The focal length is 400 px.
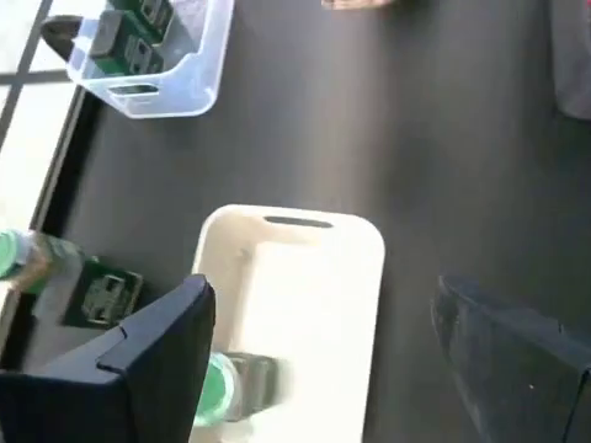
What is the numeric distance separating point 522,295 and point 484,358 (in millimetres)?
284

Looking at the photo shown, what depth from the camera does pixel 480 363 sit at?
0.08m

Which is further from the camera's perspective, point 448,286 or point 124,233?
point 124,233

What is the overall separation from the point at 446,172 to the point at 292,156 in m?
0.15

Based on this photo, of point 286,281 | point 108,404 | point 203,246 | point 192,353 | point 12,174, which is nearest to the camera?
point 108,404

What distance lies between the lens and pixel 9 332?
0.40 meters

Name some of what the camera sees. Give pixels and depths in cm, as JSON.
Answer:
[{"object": "green-lidded jar", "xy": [222, 384], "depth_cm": 24.4}]

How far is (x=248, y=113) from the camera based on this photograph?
1.452 ft

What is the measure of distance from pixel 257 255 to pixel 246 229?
0.144ft

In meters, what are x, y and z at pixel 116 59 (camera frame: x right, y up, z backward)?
(-0.184, 0.166, -0.404)

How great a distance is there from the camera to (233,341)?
0.36 metres

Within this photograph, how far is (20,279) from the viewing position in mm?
331

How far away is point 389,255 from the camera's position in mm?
359

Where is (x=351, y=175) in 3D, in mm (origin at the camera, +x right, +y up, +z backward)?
(54, 45, -392)

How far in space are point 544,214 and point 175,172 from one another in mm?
362

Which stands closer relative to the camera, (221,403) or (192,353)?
(192,353)

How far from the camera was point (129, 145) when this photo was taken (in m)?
0.47

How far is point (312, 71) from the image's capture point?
0.44 m
